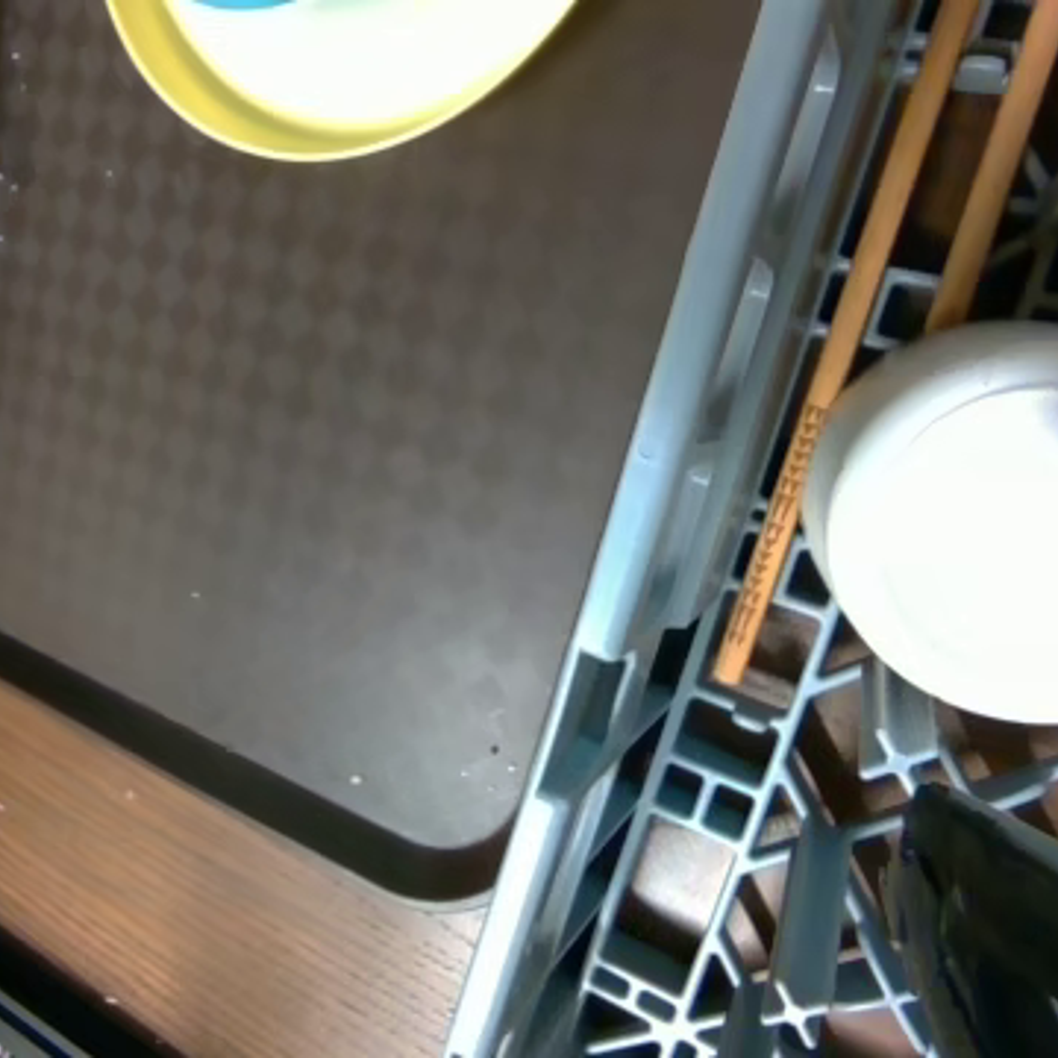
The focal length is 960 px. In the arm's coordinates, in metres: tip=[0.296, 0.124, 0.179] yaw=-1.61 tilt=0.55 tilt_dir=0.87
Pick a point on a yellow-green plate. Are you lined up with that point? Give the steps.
Yellow-green plate: at (307, 77)
Going straight down, the gripper lands at: (643, 652)
Gap right in the picture ≈ -0.122 m
Gap up in the picture ≈ 0.151 m
Picture right, in the arm's axes = (cos(yaw), sin(yaw)) = (cos(-1.61), sin(-1.61)) = (-0.039, -0.999)
Picture up, in the arm's axes = (-sin(yaw), cos(yaw)) = (0.999, -0.039)
Move = gap right × picture right + gap up × picture up = -0.122 × (-0.039, -0.999) + 0.151 × (0.999, -0.039) = (0.156, 0.116) m
Goal = tip + move = (0.296, 0.124) + (0.156, 0.116) = (0.452, 0.240) m
Length of the move = √(0.156² + 0.116²) = 0.194 m
Lined up (within 0.02 m)? 0.194 ≥ 0.02, so no
